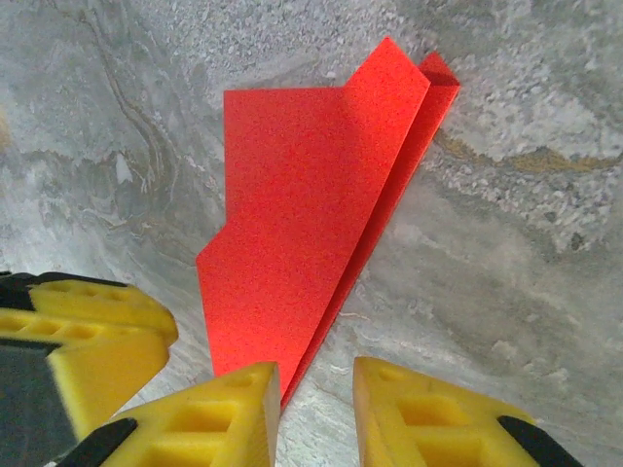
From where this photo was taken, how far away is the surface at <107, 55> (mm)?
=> 205 mm
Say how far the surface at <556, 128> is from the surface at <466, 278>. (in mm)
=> 39 mm
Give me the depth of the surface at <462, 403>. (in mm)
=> 68 mm
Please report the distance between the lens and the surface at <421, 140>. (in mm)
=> 93 mm
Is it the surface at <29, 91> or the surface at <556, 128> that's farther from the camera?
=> the surface at <29, 91>
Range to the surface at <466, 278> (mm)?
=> 94 mm
